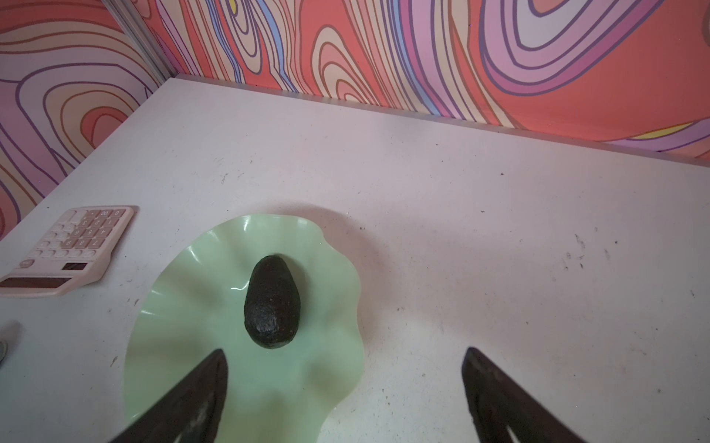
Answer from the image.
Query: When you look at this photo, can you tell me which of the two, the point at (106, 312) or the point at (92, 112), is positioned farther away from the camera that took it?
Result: the point at (92, 112)
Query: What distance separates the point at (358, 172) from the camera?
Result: 39.4 cm
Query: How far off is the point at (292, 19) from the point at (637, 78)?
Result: 50.0 cm
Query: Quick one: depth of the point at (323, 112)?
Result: 47.6 cm
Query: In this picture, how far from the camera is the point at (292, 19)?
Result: 42.9 cm
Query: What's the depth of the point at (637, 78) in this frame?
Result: 31.7 cm
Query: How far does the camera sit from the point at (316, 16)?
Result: 41.1 cm
